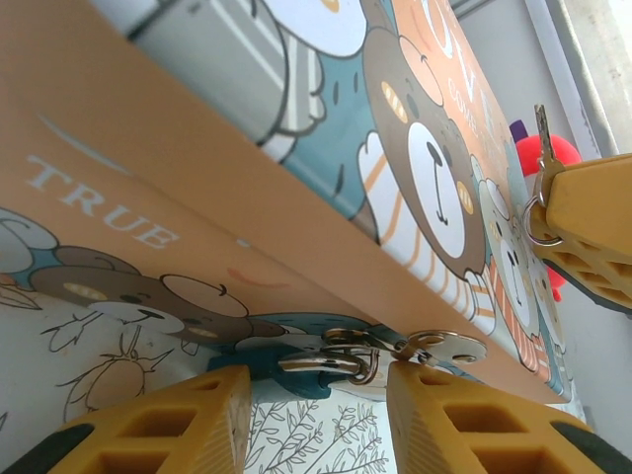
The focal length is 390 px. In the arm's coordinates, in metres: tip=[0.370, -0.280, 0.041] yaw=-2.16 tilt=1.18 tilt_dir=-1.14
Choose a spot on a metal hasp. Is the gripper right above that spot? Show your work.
Metal hasp: at (444, 348)
Going straight down, the gripper lands at: (319, 382)
Error right in the image ≈ -0.003 m
Error up in the image ≈ 0.004 m
Image right, in the arm's axes = (cos(yaw), sin(yaw)) = (cos(-2.16), sin(-2.16)) = (-0.556, -0.831)
Image up, in the arm's axes = (-sin(yaw), cos(yaw)) = (0.831, -0.556)
Move = error right × image right + error up × image up = -0.003 × (-0.556, -0.831) + 0.004 × (0.831, -0.556) = (0.005, 0.000) m
Goal = tip + move = (0.370, -0.280) + (0.005, 0.000) = (0.375, -0.280) m
Distance to move = √(0.005² + 0.000²) = 0.005 m
Lined up (within 0.02 m)? 0.005 < 0.02, so yes
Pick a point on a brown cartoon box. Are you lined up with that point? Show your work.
Brown cartoon box: at (197, 188)
Going straight down, the gripper lands at: (319, 382)
Error right in the image ≈ -0.058 m
Error up in the image ≈ 0.013 m
Image right, in the arm's axes = (cos(yaw), sin(yaw)) = (cos(-2.16), sin(-2.16)) = (-0.556, -0.831)
Image up, in the arm's axes = (-sin(yaw), cos(yaw)) = (0.831, -0.556)
Move = error right × image right + error up × image up = -0.058 × (-0.556, -0.831) + 0.013 × (0.831, -0.556) = (0.043, 0.041) m
Goal = tip + move = (0.370, -0.280) + (0.043, 0.041) = (0.413, -0.239) m
Distance to move = √(0.043² + 0.041²) = 0.059 m
Lined up (within 0.02 m)? 0.059 ≥ 0.02, so no
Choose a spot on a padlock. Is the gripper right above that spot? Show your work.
Padlock: at (310, 383)
Going straight down, the gripper lands at: (319, 382)
Error right in the image ≈ 0.003 m
Error up in the image ≈ 0.001 m
Image right, in the arm's axes = (cos(yaw), sin(yaw)) = (cos(-2.16), sin(-2.16)) = (-0.556, -0.831)
Image up, in the arm's axes = (-sin(yaw), cos(yaw)) = (0.831, -0.556)
Move = error right × image right + error up × image up = 0.003 × (-0.556, -0.831) + 0.001 × (0.831, -0.556) = (-0.001, -0.003) m
Goal = tip + move = (0.370, -0.280) + (-0.001, -0.003) = (0.369, -0.283) m
Distance to move = √((-0.001)² + (-0.003)²) = 0.003 m
Lined up (within 0.02 m)? 0.003 < 0.02, so yes
